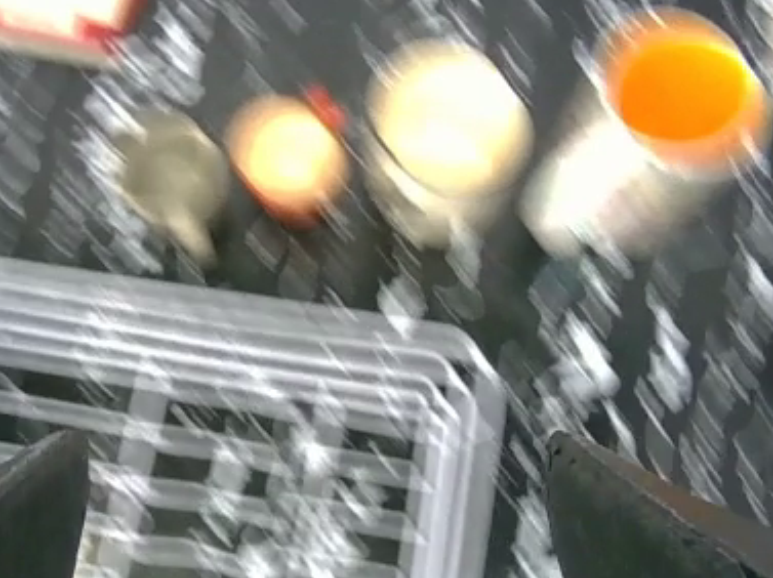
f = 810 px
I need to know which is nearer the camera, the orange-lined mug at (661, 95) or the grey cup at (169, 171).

the orange-lined mug

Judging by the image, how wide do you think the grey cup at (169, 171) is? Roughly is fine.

around 7 cm

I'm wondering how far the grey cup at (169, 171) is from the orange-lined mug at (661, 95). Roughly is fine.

around 30 cm

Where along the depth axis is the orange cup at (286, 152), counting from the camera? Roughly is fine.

around 50 cm

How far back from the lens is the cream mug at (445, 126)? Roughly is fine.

around 48 cm

